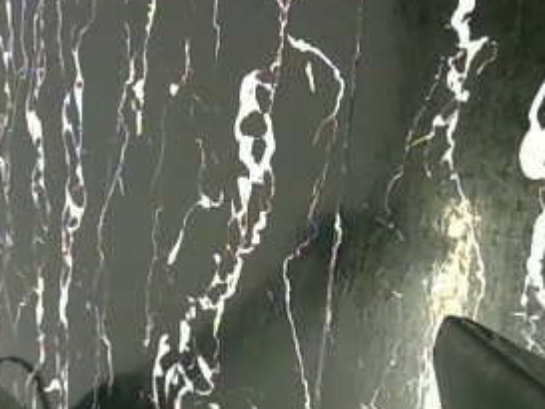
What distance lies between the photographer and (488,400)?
0.406ft

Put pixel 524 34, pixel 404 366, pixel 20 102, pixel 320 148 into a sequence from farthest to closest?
pixel 20 102 > pixel 320 148 > pixel 404 366 > pixel 524 34

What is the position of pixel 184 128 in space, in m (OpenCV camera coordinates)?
(-0.039, -0.033, 0.346)

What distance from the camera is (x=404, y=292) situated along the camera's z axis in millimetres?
249

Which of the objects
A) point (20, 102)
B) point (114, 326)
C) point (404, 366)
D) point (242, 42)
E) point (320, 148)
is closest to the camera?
point (404, 366)

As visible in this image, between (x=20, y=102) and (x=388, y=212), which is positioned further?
(x=20, y=102)

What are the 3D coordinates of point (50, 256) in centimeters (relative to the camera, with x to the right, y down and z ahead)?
(-13.1, 3.1, 45.3)

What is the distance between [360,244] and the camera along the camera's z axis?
10.37 inches

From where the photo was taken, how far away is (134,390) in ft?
1.23

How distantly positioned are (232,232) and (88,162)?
13.3 cm

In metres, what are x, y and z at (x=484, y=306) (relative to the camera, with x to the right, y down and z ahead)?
(0.060, 0.029, 0.226)

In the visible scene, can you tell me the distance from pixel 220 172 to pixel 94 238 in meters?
0.12

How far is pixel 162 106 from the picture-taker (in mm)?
362

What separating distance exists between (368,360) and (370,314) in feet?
0.05

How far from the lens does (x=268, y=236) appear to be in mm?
301

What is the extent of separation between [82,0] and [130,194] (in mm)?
122

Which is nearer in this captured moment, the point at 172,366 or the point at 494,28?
the point at 494,28

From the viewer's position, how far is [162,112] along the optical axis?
0.36 m

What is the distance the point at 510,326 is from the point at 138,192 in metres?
0.21

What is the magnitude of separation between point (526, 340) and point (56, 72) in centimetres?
32.6

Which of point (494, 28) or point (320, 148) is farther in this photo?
point (320, 148)

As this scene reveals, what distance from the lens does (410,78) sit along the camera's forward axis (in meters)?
0.25

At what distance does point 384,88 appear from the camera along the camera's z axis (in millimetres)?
258
